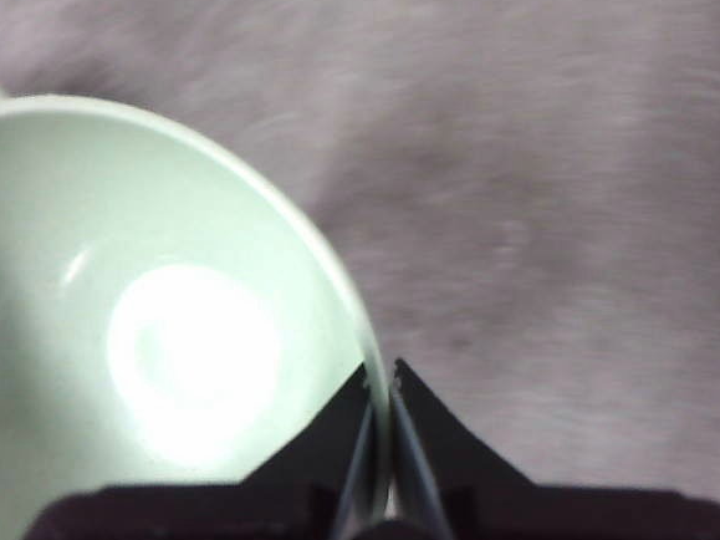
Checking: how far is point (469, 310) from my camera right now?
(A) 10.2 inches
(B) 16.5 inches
A
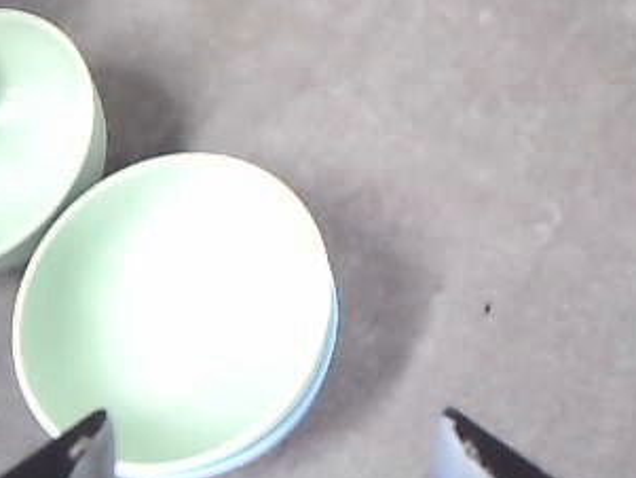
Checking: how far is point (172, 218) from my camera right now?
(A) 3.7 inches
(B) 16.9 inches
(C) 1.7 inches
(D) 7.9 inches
B
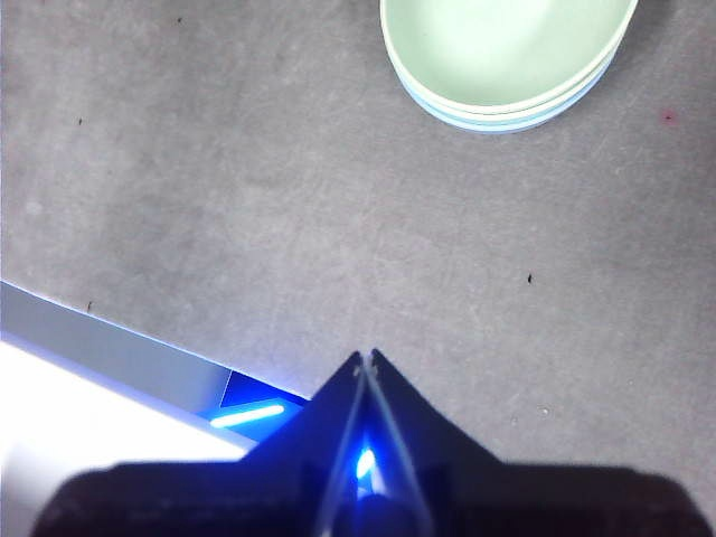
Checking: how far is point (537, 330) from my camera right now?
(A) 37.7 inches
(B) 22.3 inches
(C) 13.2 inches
C
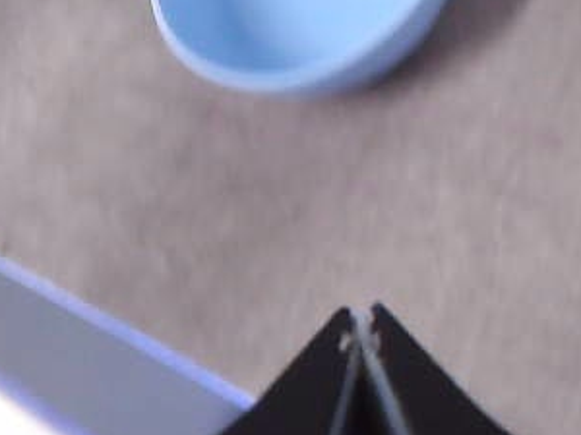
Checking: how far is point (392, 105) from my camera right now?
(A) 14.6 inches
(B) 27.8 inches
A
